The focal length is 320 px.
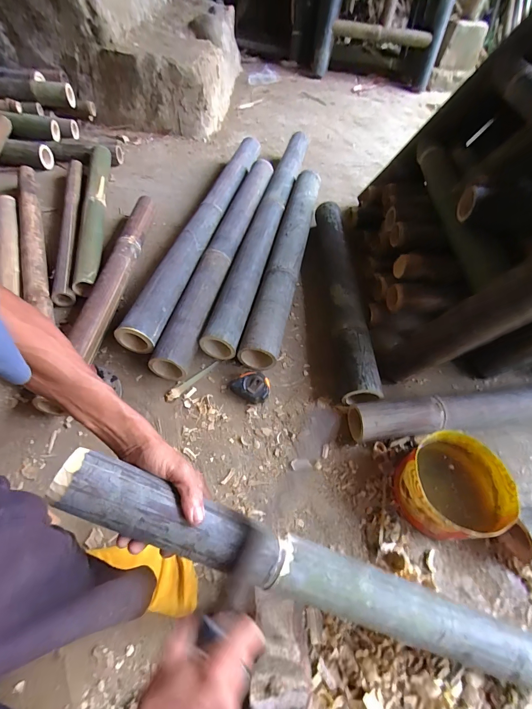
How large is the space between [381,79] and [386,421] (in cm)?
160.3

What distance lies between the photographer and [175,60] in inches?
46.89

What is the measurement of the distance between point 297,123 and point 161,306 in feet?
3.548

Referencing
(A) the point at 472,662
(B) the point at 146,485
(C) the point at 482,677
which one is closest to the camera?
(B) the point at 146,485

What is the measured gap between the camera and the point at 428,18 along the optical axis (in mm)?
1329

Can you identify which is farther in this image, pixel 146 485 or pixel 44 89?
pixel 44 89

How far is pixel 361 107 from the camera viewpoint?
128.7 centimetres

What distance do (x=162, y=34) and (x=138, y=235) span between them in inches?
41.03

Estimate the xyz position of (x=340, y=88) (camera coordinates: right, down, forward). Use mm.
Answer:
(320, -1138, 1374)

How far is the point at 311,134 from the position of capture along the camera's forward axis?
1254 millimetres

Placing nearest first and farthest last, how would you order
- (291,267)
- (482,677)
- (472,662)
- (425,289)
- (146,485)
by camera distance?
(146,485)
(472,662)
(482,677)
(425,289)
(291,267)

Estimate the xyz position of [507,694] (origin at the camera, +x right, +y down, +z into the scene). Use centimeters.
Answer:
(31.1, 43.9, 41.4)

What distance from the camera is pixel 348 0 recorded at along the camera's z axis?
123.7 cm

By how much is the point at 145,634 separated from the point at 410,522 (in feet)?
1.384

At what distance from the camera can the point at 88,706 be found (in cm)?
39.7

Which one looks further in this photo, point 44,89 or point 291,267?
point 44,89

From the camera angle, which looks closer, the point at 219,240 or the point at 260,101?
the point at 219,240

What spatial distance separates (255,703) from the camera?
0.377 m

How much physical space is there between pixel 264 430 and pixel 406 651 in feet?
1.206

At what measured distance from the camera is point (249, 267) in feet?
2.464

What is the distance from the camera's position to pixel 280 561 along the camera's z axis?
32.9cm

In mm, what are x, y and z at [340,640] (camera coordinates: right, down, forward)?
(102, 394, 442)

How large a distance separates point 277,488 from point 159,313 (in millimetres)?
411
